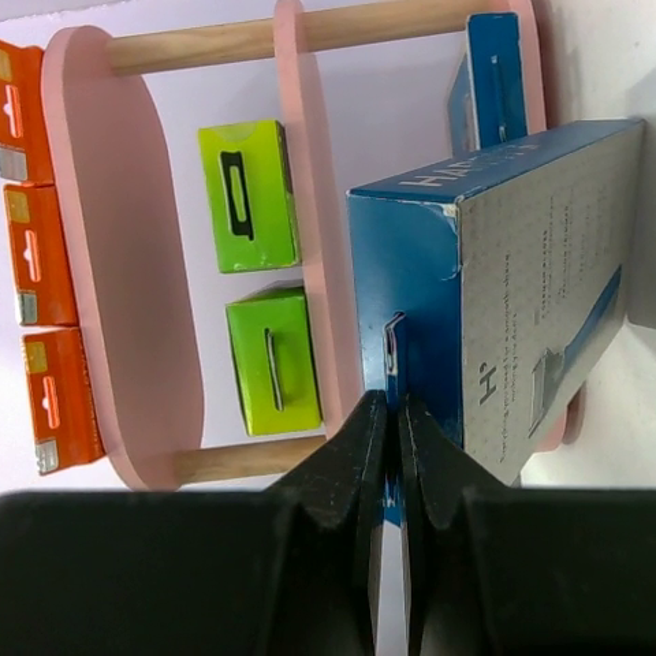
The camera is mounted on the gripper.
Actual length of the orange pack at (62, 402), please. Approx. 9.5 cm.
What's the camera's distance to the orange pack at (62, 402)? Approx. 37.4 cm.
